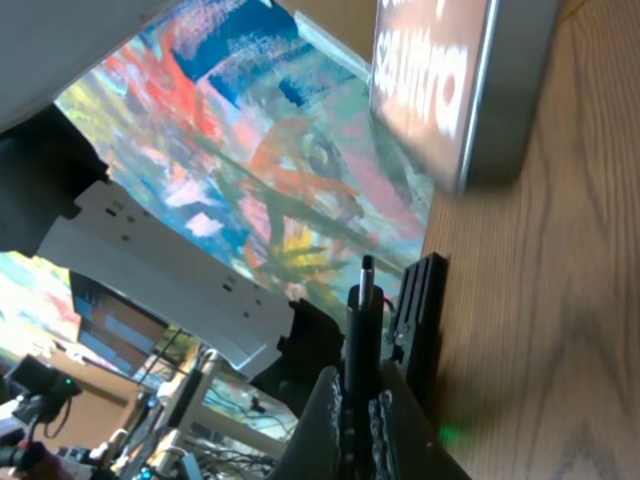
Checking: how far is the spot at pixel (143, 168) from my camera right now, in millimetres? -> 1264 mm
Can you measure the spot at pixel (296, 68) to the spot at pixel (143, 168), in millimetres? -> 635 mm
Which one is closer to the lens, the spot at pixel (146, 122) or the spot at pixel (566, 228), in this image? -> the spot at pixel (566, 228)
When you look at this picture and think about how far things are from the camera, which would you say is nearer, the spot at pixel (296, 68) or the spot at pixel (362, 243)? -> the spot at pixel (296, 68)
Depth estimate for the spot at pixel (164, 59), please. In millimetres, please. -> 930 mm
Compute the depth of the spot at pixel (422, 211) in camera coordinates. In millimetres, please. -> 1017 mm
